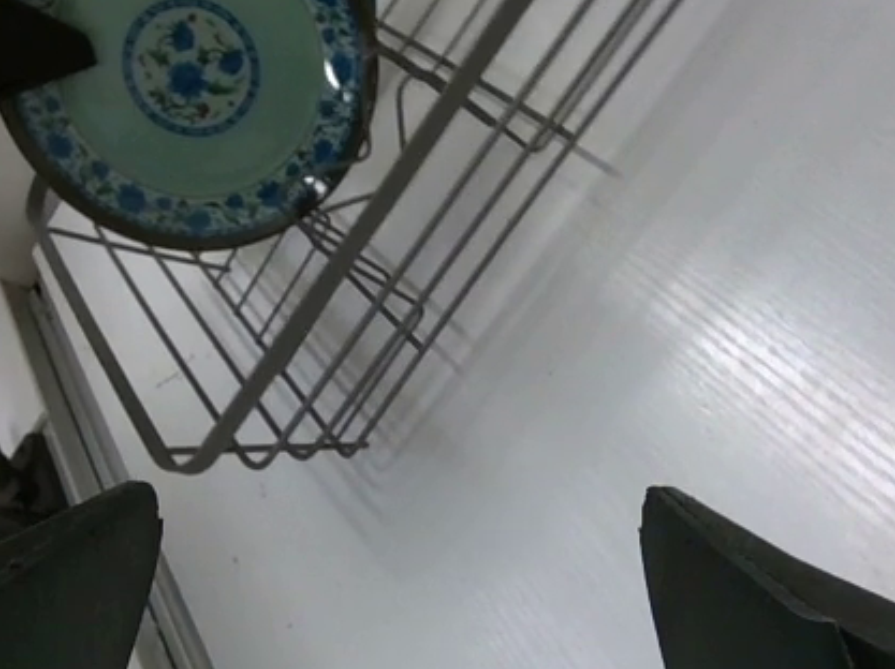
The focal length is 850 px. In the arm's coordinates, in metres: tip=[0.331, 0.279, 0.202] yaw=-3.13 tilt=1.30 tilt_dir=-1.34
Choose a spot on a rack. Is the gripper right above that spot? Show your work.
Rack: at (288, 342)
Going straight down, the gripper lands at: (749, 598)
Offset right in the image ≈ -0.112 m
Offset up in the image ≈ 0.084 m
Image right, in the arm's axes = (cos(yaw), sin(yaw)) = (cos(-3.13), sin(-3.13)) = (-1.000, -0.012)
Image up, in the arm's axes = (-sin(yaw), cos(yaw)) = (0.012, -1.000)
Move = offset right · image right + offset up · image up = -0.112 · (-1.000, -0.012) + 0.084 · (0.012, -1.000) = (0.113, -0.083) m
Goal = tip + move = (0.331, 0.279) + (0.113, -0.083) = (0.444, 0.196) m
Length of the move = √(0.113² + (-0.083)²) = 0.140 m
Lined up (within 0.02 m)? 0.140 ≥ 0.02, so no
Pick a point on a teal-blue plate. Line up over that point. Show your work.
Teal-blue plate: at (211, 127)
Going straight down, the gripper lands at: (749, 598)
Offset right in the image ≈ -0.156 m
Offset up in the image ≈ 0.190 m
Image right, in the arm's axes = (cos(yaw), sin(yaw)) = (cos(-3.13), sin(-3.13)) = (-1.000, -0.012)
Image up, in the arm's axes = (-sin(yaw), cos(yaw)) = (0.012, -1.000)
Move = offset right · image right + offset up · image up = -0.156 · (-1.000, -0.012) + 0.190 · (0.012, -1.000) = (0.158, -0.188) m
Goal = tip + move = (0.331, 0.279) + (0.158, -0.188) = (0.489, 0.091) m
Length of the move = √(0.158² + (-0.188)²) = 0.246 m
Already lined up (within 0.02 m)? 0.246 ≥ 0.02, so no
